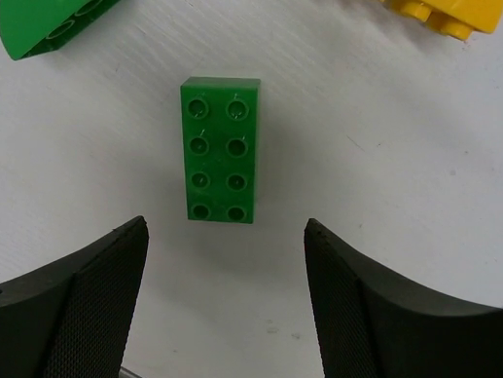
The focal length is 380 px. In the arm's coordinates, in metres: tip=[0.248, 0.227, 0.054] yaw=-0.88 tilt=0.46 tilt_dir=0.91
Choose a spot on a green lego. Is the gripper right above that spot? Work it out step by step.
Green lego: pixel (219, 106)
Going straight down, the gripper lands at: (232, 198)
Gap right in the image ≈ -0.006 m
Gap up in the image ≈ 0.041 m
Image right, in the arm's axes = (cos(yaw), sin(yaw)) = (cos(-0.88), sin(-0.88)) = (0.637, -0.771)
Image up, in the arm's axes = (-sin(yaw), cos(yaw)) = (0.771, 0.637)
Move = gap right · image right + gap up · image up = -0.006 · (0.637, -0.771) + 0.041 · (0.771, 0.637) = (0.028, 0.031) m
Target = tip + move = (0.248, 0.227) + (0.028, 0.031) = (0.276, 0.258) m
Length of the move = √(0.028² + 0.031²) = 0.042 m
Lined up (within 0.02 m)? 0.042 ≥ 0.02, so no
